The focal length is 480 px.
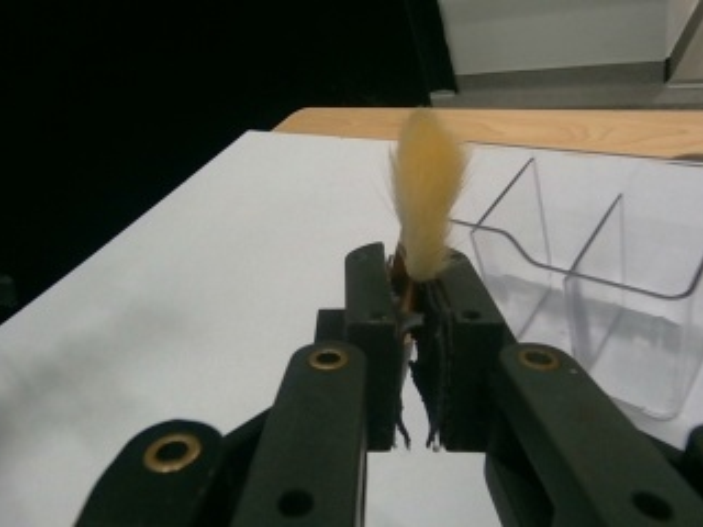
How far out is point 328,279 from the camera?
38.3cm

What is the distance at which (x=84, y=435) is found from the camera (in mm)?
357

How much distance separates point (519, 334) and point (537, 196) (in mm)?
73

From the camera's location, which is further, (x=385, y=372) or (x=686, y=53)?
(x=686, y=53)

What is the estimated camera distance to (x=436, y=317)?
0.08m

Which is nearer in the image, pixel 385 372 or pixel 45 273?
pixel 385 372

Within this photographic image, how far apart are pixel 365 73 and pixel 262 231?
119.8cm

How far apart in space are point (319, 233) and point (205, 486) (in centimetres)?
38.7

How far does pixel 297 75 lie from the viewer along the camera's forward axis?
1.35 m

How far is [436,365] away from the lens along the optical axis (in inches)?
3.33

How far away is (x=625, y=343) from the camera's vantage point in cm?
19.6

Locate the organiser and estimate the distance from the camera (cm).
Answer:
(607,297), 18.2 cm

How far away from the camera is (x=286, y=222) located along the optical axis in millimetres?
468

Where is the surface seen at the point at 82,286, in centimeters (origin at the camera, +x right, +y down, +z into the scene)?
(-29.6, 2.5, 52.7)

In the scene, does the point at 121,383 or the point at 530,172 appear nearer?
the point at 530,172

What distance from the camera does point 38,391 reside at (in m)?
0.42

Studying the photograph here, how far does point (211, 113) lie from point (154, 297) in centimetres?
84.4

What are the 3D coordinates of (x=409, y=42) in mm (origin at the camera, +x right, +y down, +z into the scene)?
(171, -647, 1391)
